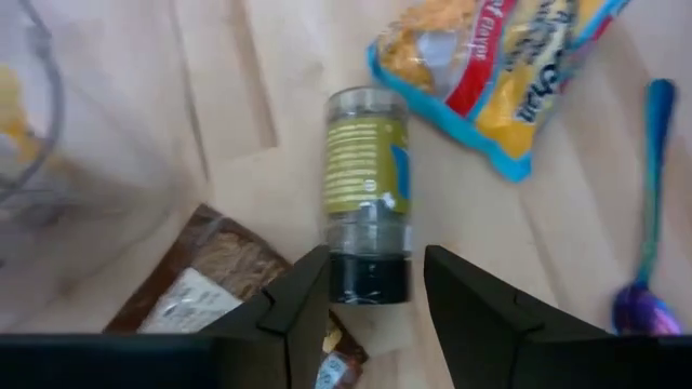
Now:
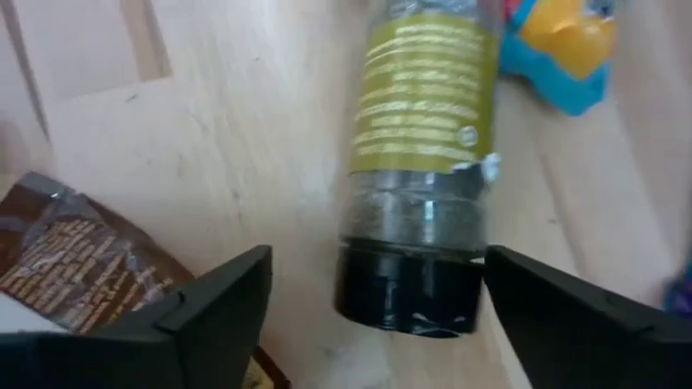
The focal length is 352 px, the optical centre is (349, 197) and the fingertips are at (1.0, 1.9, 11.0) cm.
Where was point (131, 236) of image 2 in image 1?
[259, 243]
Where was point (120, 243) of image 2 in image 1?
[254, 247]
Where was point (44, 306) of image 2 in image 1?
[217, 278]
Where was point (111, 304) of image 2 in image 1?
[253, 279]
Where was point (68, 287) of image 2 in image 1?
[229, 269]
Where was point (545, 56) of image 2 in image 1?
[491, 141]
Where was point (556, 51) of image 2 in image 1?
[498, 138]
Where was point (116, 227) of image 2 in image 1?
[250, 237]
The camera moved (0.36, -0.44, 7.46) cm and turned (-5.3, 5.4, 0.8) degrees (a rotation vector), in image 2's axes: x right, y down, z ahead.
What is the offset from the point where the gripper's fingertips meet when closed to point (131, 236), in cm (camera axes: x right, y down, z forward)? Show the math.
Match in image 1: (259, 243)
Lens distortion: small
With the camera's turn undone = (259, 243) rotated by (5.3, -5.4, -0.8) degrees = (224, 213)
Parallax in x = 224 − 131 = 93 px
Pixels from centre = 224 − 349 = -125 px
Depth = (focal length × move right − pixels from centre × move ahead) ÷ parallax = (352 × 0.36 − (-125) × 7.46) ÷ 93 = (126.72 − (-932.5)) ÷ 93 = 1059.22 ÷ 93 = 11.4 cm
Right of the camera = (x − centre x) × depth ÷ focal length = (131 − 349) × 11.4 ÷ 352 = -7.1 cm
Down from the camera = (y − centre y) × depth ÷ focal length = (236 − 197) × 11.4 ÷ 352 = 1.3 cm
From the fingertips = (right, down, depth) − fingertips = (-7.1, 1.3, 11.4) − (1.0, 1.9, 11.0) = (-8.1, -0.6, 0.4) cm
Between the fingers? no
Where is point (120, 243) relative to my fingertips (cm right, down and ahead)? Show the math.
Match in image 1: (254, 247)
Lens distortion: small
With the camera's turn undone = (254, 247) rotated by (5.3, -5.4, -0.8) degrees = (219, 217)
Parallax in x = 219 − 120 = 99 px
Pixels from centre = 219 − 349 = -130 px
Depth = (focal length × move right − pixels from centre × move ahead) ÷ parallax = (352 × 0.36 − (-130) × 7.46) ÷ 99 = (126.72 − (-969.8)) ÷ 99 = 1096.52 ÷ 99 = 11.1 cm
Right of the camera = (x − centre x) × depth ÷ focal length = (120 − 349) × 11.1 ÷ 352 = -7.2 cm
Down from the camera = (y − centre y) × depth ÷ focal length = (243 − 197) × 11.1 ÷ 352 = 1.5 cm
From the fingertips = (right, down, depth) − fingertips = (-7.2, 1.5, 11.1) − (1.0, 1.9, 11.0) = (-8.2, -0.4, 0.1) cm
Between the fingers? no
